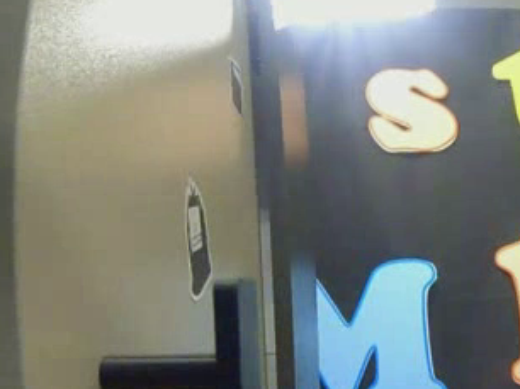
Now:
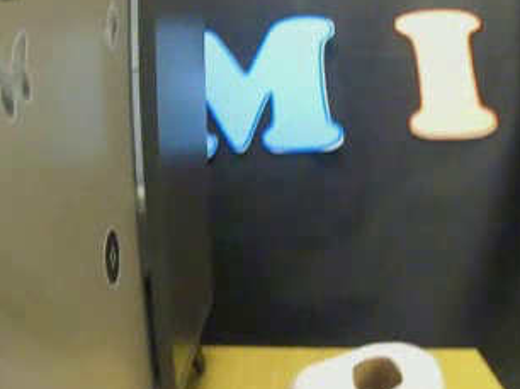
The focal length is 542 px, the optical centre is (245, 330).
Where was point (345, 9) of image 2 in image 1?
[445, 243]
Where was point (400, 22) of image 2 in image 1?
[500, 256]
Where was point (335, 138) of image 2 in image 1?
out of view
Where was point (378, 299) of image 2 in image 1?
out of view
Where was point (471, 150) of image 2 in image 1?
out of view
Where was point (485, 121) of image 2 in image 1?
out of view
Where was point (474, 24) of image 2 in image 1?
out of view
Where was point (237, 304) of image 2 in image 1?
out of view
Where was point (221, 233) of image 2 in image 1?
out of view
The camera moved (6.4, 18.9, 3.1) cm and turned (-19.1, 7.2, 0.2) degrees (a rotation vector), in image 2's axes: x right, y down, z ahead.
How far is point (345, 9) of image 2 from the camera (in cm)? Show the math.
Same point in image 1: (445, 243)
Lens distortion: too large to triangulate
Estimated depth ≈ 82.4 cm
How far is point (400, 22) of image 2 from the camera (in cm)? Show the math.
Same point in image 1: (500, 256)
Lens distortion: too large to triangulate
Estimated depth ≈ 81.5 cm
